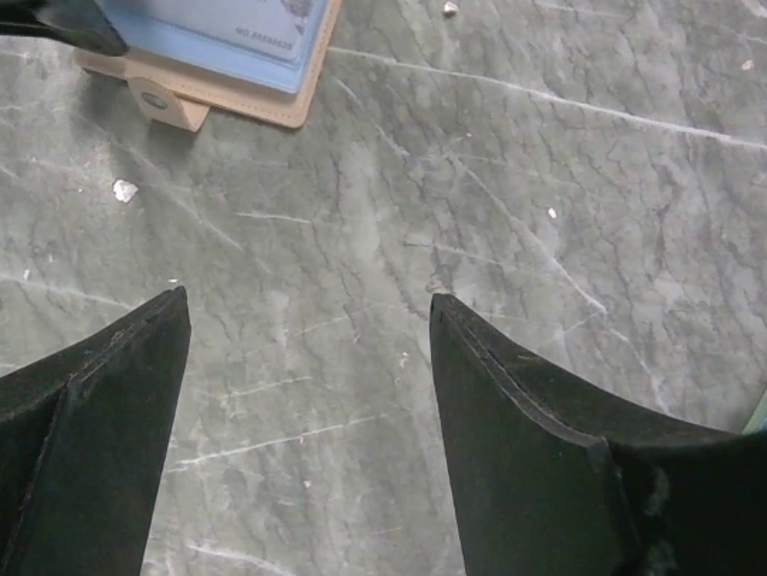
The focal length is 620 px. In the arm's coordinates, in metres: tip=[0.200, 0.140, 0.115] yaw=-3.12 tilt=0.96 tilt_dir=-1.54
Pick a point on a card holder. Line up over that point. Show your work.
Card holder: at (248, 78)
Going straight down, the gripper lands at: (319, 300)
Error right in the image: about -0.029 m
Error up in the image: about 0.092 m
Image right, in the arm's axes = (cos(yaw), sin(yaw)) = (cos(-3.12), sin(-3.12)) = (-1.000, -0.022)
Image up, in the arm's axes = (-sin(yaw), cos(yaw)) = (0.022, -1.000)
Move = error right * image right + error up * image up = -0.029 * (-1.000, -0.022) + 0.092 * (0.022, -1.000) = (0.031, -0.091) m
Target = tip + move = (0.200, 0.140) + (0.031, -0.091) = (0.231, 0.049) m
Length of the move = sqrt(0.031^2 + (-0.091)^2) = 0.096 m
Lined up to begin with (within 0.02 m)? 0.096 >= 0.02, so no
